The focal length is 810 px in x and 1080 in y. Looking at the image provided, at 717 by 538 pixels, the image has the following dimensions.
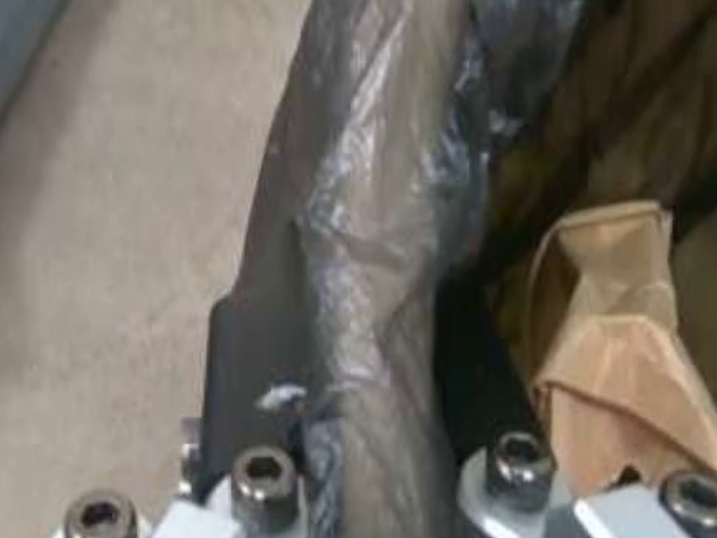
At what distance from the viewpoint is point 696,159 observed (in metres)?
0.259

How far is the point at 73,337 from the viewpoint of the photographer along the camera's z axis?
63.2 centimetres

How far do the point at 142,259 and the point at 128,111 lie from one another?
151mm

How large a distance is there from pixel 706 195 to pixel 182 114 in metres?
0.578

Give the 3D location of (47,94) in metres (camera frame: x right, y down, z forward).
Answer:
(-0.312, -0.132, 0.780)

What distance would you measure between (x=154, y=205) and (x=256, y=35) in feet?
0.657

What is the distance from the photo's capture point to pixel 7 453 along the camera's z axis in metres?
0.577

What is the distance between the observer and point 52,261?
26.44 inches

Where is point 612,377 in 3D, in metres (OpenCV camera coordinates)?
(0.071, 0.023, 0.242)

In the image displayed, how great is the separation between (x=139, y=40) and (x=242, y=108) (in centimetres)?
14.1

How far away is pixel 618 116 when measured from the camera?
250 millimetres

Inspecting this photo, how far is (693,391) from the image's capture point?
23.7 cm

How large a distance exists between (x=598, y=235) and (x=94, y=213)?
0.532 meters

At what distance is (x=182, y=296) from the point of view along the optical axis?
2.153 ft

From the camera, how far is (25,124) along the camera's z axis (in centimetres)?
76.0

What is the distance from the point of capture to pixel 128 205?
705 millimetres

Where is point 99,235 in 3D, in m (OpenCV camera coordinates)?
(-0.226, -0.022, 0.688)
